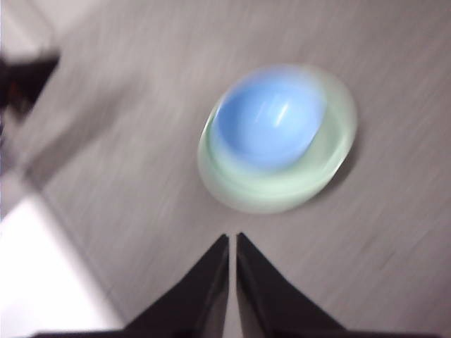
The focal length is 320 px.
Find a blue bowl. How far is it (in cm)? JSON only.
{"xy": [266, 122], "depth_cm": 45.9}
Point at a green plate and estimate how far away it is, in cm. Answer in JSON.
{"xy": [249, 191], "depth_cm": 42.0}
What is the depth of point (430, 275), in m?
0.33
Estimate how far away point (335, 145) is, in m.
0.41
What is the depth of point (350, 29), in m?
0.53
